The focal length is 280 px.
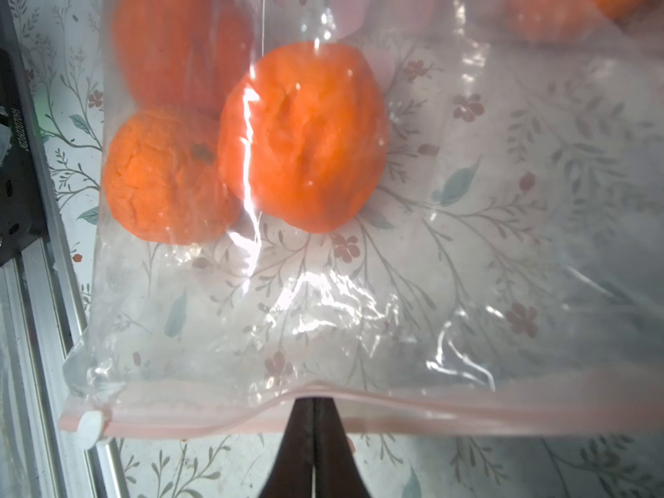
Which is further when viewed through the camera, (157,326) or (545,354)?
(157,326)

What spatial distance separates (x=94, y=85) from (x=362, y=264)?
25.5 centimetres

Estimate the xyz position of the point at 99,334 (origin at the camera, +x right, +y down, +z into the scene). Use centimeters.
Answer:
(-15.6, 5.3, 17.9)

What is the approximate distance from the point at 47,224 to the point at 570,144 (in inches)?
13.55

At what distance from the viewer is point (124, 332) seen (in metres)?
0.175

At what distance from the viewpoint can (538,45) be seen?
149mm

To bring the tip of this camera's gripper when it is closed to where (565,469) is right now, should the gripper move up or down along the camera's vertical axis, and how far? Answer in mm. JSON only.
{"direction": "down", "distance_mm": 37}

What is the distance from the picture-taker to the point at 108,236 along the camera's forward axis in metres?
0.188

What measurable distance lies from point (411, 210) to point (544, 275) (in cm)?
6.6

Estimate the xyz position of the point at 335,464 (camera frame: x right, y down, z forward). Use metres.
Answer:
(0.001, 0.045, 0.063)

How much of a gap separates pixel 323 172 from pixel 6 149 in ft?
0.938

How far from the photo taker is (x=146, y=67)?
13.6 cm

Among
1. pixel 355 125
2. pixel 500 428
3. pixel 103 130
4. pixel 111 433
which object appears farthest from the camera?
pixel 103 130

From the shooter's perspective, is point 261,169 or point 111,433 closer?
point 261,169

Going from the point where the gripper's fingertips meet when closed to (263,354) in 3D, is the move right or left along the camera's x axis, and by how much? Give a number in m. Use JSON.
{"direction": "left", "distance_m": 0.034}

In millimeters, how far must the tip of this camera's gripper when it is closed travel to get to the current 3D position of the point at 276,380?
64

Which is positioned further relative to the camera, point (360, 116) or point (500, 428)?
point (500, 428)

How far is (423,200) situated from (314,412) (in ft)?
0.364

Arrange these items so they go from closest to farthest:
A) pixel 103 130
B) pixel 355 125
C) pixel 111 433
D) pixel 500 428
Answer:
pixel 355 125 < pixel 500 428 < pixel 111 433 < pixel 103 130

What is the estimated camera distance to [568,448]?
0.125 m

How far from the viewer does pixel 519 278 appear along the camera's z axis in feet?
0.449

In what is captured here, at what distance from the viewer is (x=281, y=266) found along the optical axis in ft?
0.526

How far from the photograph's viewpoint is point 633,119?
0.450 feet

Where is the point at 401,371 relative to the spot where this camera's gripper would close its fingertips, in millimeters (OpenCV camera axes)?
(38, 7, 45)

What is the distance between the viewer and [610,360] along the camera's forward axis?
0.126 meters

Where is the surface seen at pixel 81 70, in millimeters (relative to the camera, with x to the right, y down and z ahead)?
(-211, -140, 221)

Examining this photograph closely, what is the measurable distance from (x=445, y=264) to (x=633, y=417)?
0.290ft
